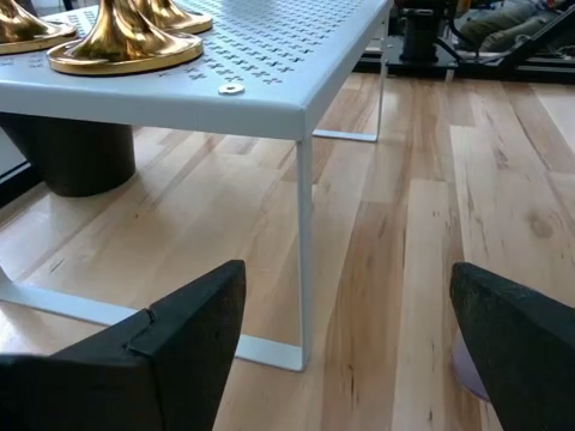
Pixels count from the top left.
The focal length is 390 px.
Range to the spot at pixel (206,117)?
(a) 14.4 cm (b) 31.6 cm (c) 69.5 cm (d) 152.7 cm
a
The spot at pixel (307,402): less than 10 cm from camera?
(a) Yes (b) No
b
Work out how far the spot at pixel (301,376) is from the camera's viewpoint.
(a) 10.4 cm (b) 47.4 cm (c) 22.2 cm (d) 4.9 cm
c
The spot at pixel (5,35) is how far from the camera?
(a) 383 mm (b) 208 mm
b
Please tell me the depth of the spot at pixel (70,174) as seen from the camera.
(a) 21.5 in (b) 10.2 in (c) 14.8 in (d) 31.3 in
c
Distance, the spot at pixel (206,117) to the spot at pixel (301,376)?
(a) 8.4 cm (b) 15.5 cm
b
